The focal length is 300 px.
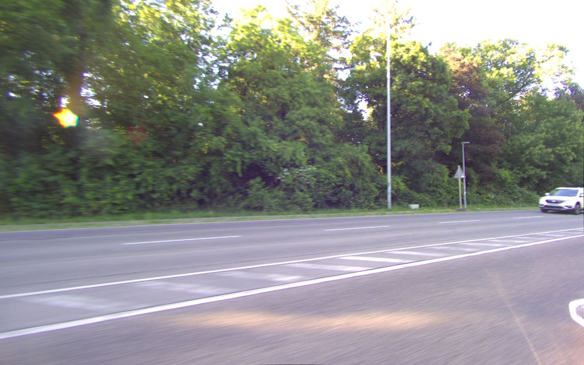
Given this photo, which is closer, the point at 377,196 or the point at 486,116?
the point at 377,196

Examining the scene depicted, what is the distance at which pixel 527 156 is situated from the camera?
30806 millimetres

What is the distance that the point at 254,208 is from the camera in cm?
1800

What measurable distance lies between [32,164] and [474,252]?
16.8 meters

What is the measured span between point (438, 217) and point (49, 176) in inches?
691

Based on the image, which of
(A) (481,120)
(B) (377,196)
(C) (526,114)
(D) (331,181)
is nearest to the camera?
(D) (331,181)

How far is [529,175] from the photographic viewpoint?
30903 mm

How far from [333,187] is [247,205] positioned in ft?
19.6

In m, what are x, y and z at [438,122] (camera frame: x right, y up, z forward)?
(11.20, 4.65, 23.24)

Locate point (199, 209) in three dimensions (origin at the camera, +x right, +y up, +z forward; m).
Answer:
(-5.15, -1.31, 16.28)

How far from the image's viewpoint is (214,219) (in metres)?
11.9

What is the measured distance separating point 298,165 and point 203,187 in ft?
19.2

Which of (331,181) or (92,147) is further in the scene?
(331,181)

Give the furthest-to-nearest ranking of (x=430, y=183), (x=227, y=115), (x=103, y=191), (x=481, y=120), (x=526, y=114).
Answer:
(x=526, y=114)
(x=481, y=120)
(x=430, y=183)
(x=227, y=115)
(x=103, y=191)

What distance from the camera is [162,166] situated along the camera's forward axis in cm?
1596

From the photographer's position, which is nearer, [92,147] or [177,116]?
[92,147]

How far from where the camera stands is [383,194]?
2261 centimetres

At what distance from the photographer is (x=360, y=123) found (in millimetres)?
27387

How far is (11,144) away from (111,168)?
14.1 ft

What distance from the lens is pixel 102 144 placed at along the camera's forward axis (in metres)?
14.0

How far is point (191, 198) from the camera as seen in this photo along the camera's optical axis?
647 inches

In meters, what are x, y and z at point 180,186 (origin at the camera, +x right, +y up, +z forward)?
(-5.96, -0.11, 15.74)

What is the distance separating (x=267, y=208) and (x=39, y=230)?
10.6 m
